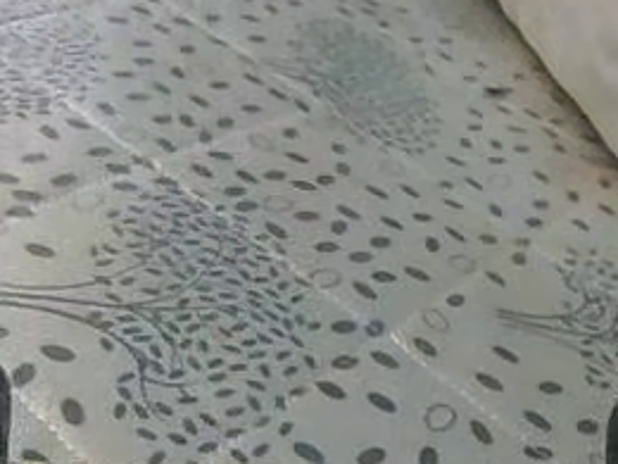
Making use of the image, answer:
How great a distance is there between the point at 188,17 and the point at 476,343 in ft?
0.690

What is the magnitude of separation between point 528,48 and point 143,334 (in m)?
0.312

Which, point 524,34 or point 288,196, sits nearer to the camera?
point 288,196

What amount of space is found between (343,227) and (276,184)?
30 mm

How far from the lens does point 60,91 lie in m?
0.360

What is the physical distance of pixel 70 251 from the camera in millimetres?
291

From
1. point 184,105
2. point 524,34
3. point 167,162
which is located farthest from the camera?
point 524,34

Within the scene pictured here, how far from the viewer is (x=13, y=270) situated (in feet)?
0.914

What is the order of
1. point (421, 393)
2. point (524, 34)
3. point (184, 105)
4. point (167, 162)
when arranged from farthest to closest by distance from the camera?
1. point (524, 34)
2. point (184, 105)
3. point (167, 162)
4. point (421, 393)

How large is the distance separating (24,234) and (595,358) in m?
0.185

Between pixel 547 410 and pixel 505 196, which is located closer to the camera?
pixel 547 410

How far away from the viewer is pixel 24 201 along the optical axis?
0.999 ft

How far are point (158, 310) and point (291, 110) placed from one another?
0.458 feet

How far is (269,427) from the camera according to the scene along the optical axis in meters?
0.255

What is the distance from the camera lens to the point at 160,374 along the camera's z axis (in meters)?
0.260

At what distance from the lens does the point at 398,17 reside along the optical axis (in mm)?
500

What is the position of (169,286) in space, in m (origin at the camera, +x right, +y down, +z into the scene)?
(-0.041, 0.017, 0.288)

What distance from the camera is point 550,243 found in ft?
1.209

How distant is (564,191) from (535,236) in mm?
43

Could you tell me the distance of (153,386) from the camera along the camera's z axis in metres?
0.256

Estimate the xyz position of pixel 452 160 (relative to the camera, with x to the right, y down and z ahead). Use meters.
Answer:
(0.058, -0.028, 0.399)

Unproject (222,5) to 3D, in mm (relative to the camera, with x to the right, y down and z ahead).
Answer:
(-39, -102, 454)
